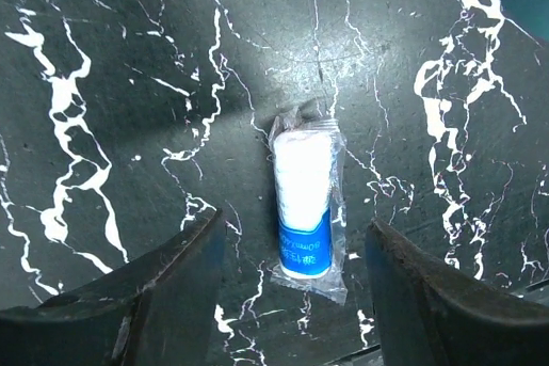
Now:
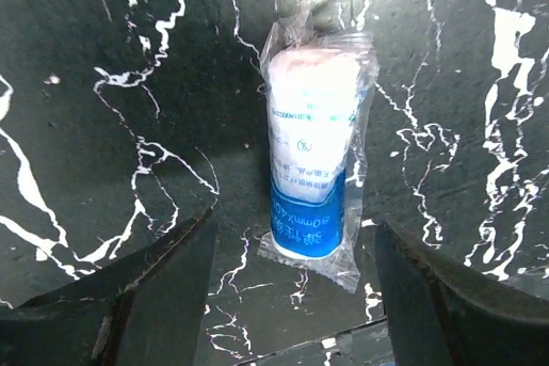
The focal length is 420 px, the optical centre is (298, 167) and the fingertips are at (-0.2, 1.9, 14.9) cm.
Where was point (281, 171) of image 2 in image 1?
[285, 210]
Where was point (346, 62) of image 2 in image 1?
[323, 137]
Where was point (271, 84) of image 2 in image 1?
[275, 154]
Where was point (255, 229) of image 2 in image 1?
[268, 263]
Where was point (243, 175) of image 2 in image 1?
[258, 219]
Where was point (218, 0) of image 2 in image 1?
[241, 104]
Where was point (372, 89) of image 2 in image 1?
[343, 154]
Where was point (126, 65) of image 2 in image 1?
[182, 146]
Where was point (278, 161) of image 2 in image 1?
[282, 204]
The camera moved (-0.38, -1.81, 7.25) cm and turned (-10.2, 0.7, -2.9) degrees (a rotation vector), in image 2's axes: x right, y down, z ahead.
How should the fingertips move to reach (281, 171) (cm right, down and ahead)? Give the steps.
In image 1: (285, 210)
Lens distortion: small
With the camera's turn undone = (285, 210) rotated by (10.2, -0.7, 2.9) degrees = (280, 134)
Shift in y = 134 - 171 = -37 px
Pixels from centre = 134 - 167 = -33 px
Depth = (focal length * move down - pixels from centre * move ahead) / shift = (420 * (-1.81) - (-33) * 7.25) / (-37) = (-760.2 - (-239.25)) / (-37) = -520.95 / (-37) = 14.1 cm
Right of the camera = (x - centre x) * depth / focal length = (281 - 298) * 14.1 / 420 = -0.6 cm
Down from the camera = (y - centre y) * depth / focal length = (171 - 167) * 14.1 / 420 = 0.1 cm
Offset = (right, down, depth) - fingertips = (-0.6, 0.1, 14.1) - (-0.2, 1.9, 14.9) = (-0.4, -1.8, -0.8) cm
Is that point where the fingertips would close? maybe
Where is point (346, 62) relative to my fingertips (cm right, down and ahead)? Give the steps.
In image 1: (323, 137)
Lens distortion: small
With the camera's turn undone = (323, 137) rotated by (10.2, -0.7, 2.9) degrees = (322, 61)
Shift in x = 322 - 346 = -24 px
Pixels from centre = 322 - 298 = 24 px
Depth = (focal length * move right - pixels from centre * move ahead) / shift = (420 * (-0.38) - 24 * 7.25) / (-24) = (-159.6 - 174) / (-24) = -333.6 / (-24) = 13.9 cm
Right of the camera = (x - centre x) * depth / focal length = (346 - 298) * 13.9 / 420 = 1.6 cm
Down from the camera = (y - centre y) * depth / focal length = (62 - 167) * 13.9 / 420 = -3.5 cm
Offset = (right, down, depth) - fingertips = (1.6, -3.5, 13.9) - (-0.2, 1.9, 14.9) = (1.8, -5.4, -1.0) cm
Is that point where the fingertips would close? no
